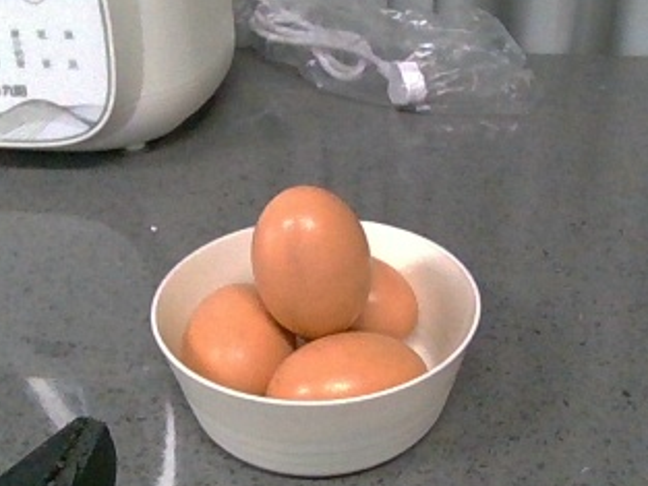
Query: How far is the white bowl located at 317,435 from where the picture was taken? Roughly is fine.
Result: About 0.27 m
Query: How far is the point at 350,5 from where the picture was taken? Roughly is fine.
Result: About 0.67 m
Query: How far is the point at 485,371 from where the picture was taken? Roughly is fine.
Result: About 0.34 m
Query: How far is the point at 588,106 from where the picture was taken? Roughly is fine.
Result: About 0.61 m
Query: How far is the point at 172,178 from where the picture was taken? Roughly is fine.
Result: About 0.51 m
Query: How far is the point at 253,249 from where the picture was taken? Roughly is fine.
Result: About 0.29 m
